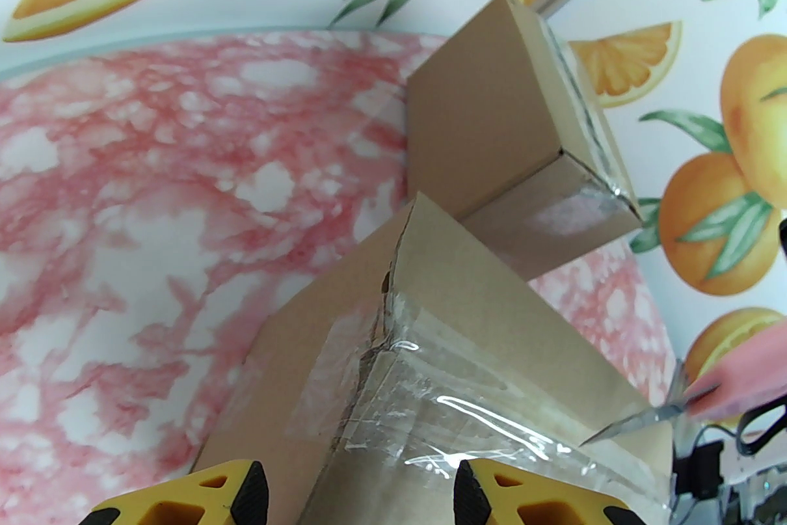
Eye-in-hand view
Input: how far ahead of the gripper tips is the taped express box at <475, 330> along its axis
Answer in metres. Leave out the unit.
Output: 0.061
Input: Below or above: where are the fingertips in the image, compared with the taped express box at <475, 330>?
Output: below
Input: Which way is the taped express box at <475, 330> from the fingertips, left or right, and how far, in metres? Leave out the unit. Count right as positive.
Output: 0.049
